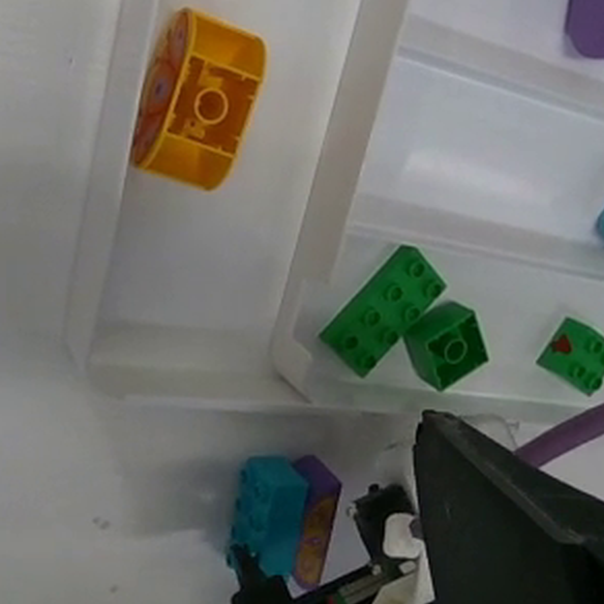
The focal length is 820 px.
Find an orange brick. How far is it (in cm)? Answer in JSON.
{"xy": [197, 98], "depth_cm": 30.1}
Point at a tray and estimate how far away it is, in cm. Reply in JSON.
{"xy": [102, 274], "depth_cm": 32.4}
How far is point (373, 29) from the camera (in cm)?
34.8
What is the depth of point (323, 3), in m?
0.35
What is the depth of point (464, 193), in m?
0.40
